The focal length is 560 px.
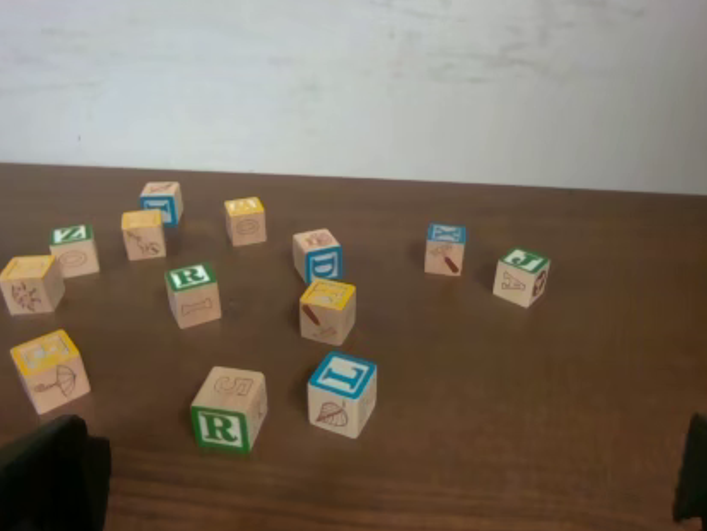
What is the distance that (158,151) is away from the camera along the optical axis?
62.9 cm

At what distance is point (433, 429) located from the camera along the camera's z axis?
319mm

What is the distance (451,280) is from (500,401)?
136 mm

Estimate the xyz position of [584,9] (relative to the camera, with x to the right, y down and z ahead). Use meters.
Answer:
(0.221, -0.245, 0.516)

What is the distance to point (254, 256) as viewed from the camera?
47.9cm

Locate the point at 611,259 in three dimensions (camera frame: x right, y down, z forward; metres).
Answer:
(0.228, -0.005, 0.485)

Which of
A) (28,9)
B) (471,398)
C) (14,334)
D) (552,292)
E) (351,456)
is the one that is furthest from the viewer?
(28,9)

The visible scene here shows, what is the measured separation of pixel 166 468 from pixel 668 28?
0.57 metres

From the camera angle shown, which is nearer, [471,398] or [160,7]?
[471,398]

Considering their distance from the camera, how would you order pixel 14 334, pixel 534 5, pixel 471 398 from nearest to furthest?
pixel 471 398 → pixel 14 334 → pixel 534 5

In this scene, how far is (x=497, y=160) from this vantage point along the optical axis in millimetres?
604

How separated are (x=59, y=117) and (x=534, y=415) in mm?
579

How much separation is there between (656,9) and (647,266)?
0.25 metres

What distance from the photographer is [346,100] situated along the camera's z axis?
1.908 ft

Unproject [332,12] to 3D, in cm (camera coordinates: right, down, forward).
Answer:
(-2.0, -24.8, 53.6)

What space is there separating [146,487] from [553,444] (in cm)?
21.8

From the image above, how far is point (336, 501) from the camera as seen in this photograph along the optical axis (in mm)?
279

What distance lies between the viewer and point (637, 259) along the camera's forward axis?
486 millimetres

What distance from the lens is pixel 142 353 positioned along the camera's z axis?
1.212 feet

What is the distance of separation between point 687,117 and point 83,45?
63.3cm

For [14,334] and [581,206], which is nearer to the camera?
[14,334]

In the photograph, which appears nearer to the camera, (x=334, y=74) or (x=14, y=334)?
(x=14, y=334)

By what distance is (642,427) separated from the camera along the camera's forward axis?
1.055 ft
